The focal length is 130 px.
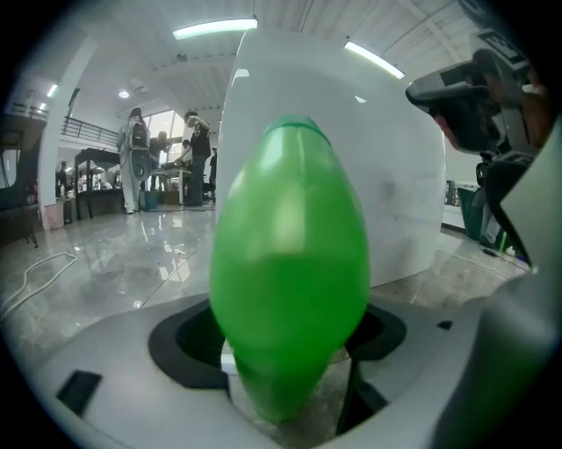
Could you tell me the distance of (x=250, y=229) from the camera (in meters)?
0.11

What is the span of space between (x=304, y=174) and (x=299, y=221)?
4.1 centimetres

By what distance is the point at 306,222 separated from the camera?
0.345ft

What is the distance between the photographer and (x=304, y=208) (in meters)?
0.11

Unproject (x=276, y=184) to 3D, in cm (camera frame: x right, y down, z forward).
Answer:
(-0.6, -3.4, 11.0)

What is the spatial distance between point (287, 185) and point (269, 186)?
0.62 inches

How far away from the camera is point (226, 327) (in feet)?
0.37

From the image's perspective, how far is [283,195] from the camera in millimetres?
108

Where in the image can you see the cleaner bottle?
(290, 264)

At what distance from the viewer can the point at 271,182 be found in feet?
0.36

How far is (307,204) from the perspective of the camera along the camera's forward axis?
10.7cm

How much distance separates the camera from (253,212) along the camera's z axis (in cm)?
10.9

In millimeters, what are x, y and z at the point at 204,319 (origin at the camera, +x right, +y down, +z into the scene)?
(-84, 101, 110)
